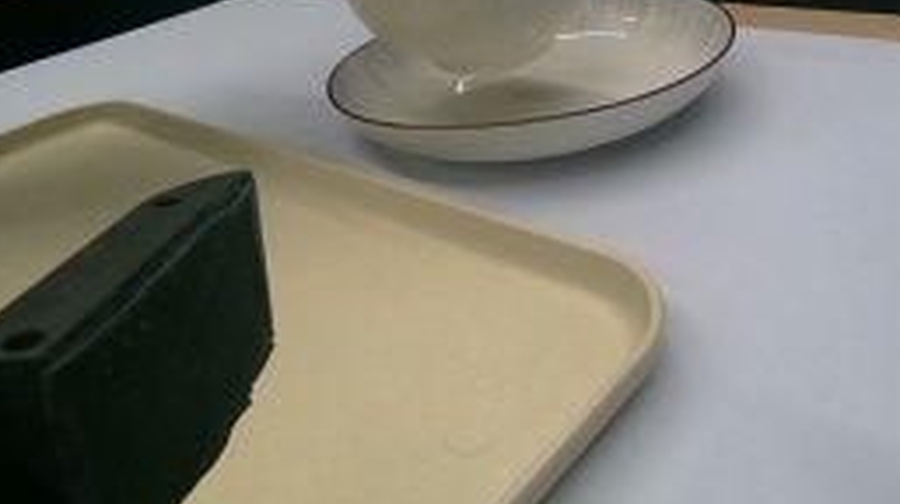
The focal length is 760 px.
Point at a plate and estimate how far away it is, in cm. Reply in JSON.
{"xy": [632, 61], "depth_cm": 37.3}
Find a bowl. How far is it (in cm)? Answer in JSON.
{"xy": [471, 5], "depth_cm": 28.2}
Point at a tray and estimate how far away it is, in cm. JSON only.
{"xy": [471, 330], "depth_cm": 21.2}
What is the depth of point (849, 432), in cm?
16.7
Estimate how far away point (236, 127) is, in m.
0.385
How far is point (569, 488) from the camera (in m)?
0.164
